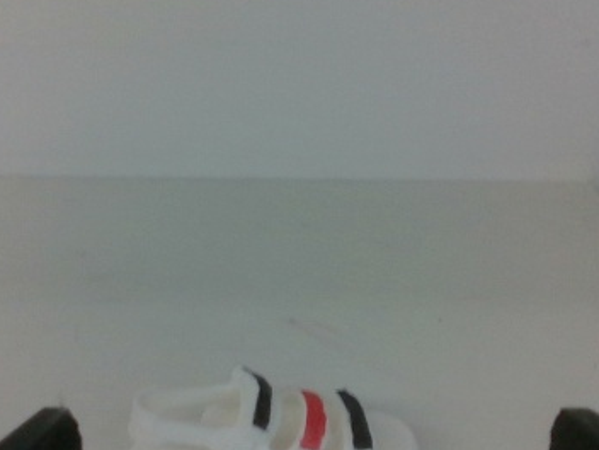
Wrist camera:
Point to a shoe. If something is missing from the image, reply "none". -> (x=262, y=447)
